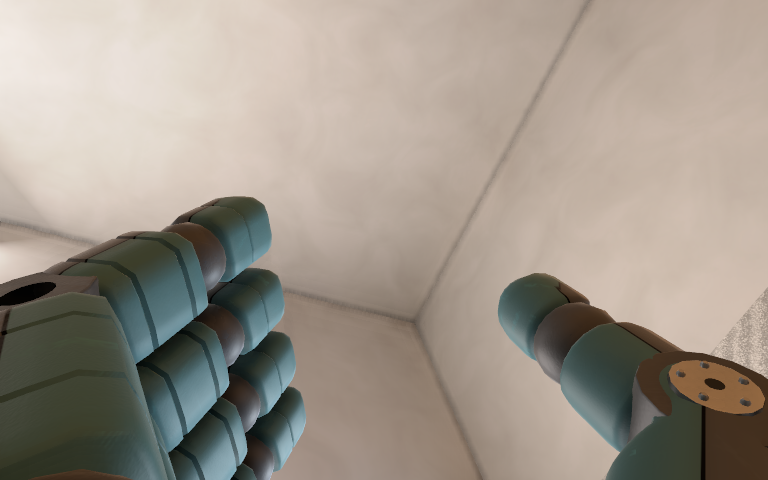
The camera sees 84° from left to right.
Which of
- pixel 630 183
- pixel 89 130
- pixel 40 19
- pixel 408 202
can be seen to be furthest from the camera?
pixel 408 202

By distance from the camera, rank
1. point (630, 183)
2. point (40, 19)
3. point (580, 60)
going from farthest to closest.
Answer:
point (580, 60) → point (40, 19) → point (630, 183)

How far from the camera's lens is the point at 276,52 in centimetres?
229.7

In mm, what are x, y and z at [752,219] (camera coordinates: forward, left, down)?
(1423, -1218, -68)

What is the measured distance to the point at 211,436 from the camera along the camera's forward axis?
12.6cm

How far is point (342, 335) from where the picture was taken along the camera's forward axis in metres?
2.78

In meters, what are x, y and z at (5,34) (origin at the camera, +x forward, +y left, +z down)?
(2.025, 1.781, -0.967)

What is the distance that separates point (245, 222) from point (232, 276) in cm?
1.8

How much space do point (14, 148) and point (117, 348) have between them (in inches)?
114.71

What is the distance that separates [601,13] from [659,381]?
9.398 ft

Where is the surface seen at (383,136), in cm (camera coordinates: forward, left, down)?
(262.1, 0.3, -63.0)

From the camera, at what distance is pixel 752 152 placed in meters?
1.48

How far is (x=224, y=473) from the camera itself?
132 millimetres

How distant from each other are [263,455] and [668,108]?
2.19 m

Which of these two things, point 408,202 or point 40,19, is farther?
point 408,202

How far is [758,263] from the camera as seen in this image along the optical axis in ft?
4.50

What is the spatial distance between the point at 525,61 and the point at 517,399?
193.6 centimetres

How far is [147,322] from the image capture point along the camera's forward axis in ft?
0.34

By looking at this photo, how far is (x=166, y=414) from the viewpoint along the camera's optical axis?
10.9 centimetres

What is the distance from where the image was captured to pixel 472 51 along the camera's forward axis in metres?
2.51

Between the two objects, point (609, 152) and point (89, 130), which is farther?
point (89, 130)

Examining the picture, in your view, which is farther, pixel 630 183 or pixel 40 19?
pixel 40 19

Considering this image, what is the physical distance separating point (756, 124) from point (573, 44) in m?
1.30
